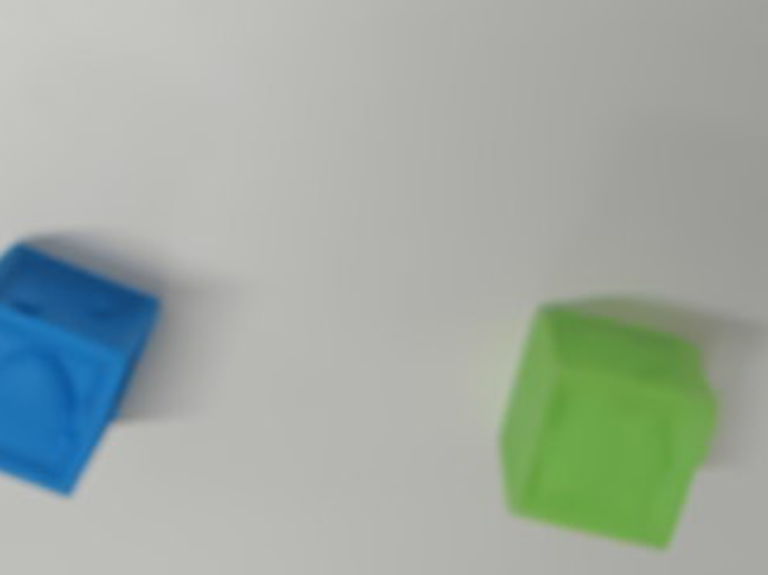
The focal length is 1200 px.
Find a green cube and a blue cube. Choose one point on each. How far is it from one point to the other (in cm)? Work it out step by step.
Green cube: at (607, 421), depth ≈ 38.5 cm
Blue cube: at (36, 368), depth ≈ 37.9 cm
Gap in the image plane ≈ 18.0 cm
Depth gap = 38.5 - 37.9 = 0.6 cm
Distance = sqrt(gap in the image plane^2 + depth gap^2) = sqrt(18.0^2 + 0.6^2) = 18.0 cm
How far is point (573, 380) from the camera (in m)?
0.38
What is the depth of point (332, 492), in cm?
45.0
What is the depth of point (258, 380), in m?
0.44
